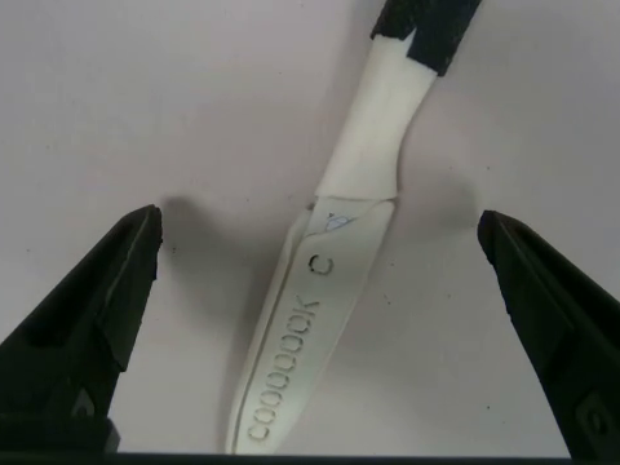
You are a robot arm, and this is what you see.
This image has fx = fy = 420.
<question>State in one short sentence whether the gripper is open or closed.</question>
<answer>The gripper is open.</answer>
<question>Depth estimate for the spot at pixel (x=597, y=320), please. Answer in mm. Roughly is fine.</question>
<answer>87 mm</answer>
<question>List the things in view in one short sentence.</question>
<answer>A white knife-shaped object with a black end lies on a plain surface between two dark gripper fingers.</answer>
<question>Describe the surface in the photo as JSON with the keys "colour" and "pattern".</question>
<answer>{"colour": "light grey", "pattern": "plain"}</answer>
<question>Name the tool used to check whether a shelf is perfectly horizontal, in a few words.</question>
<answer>A spirit level</answer>
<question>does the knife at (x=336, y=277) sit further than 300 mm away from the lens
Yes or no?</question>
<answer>no</answer>
